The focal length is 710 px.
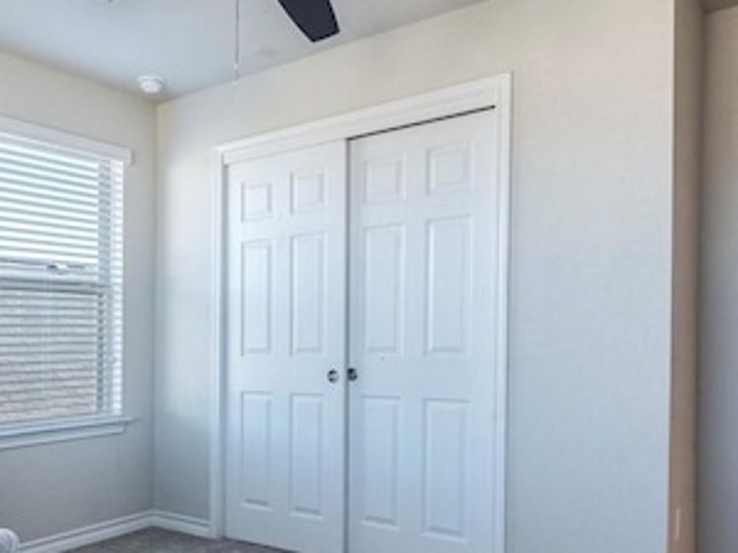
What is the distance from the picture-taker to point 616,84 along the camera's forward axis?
2.91 meters

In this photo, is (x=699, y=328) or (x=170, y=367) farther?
(x=170, y=367)

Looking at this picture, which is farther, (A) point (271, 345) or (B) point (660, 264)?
(A) point (271, 345)

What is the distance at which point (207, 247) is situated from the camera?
3.95 m

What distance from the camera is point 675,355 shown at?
2837mm

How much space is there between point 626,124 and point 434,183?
834mm

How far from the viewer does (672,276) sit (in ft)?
9.10

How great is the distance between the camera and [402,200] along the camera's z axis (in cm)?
343

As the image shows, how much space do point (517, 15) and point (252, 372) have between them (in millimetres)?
2103

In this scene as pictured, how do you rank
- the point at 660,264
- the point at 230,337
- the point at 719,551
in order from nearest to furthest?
the point at 660,264, the point at 719,551, the point at 230,337

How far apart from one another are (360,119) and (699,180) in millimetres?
1548

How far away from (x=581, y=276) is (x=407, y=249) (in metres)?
0.83

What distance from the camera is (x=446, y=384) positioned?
3.24 meters

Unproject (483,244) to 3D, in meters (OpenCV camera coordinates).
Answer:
(0.48, -0.12, 3.20)

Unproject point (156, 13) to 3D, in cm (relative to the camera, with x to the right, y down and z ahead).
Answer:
(-93, -112, 308)

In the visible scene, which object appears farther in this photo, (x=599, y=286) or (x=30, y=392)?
(x=30, y=392)

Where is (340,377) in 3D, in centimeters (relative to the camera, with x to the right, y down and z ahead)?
(-16, 51, 348)

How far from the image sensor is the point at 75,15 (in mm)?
3073

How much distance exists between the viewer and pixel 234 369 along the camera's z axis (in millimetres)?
3819

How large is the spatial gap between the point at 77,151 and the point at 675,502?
3.29m

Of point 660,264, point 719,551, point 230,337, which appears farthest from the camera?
point 230,337

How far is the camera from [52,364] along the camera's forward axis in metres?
3.55

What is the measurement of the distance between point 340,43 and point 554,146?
3.94 feet
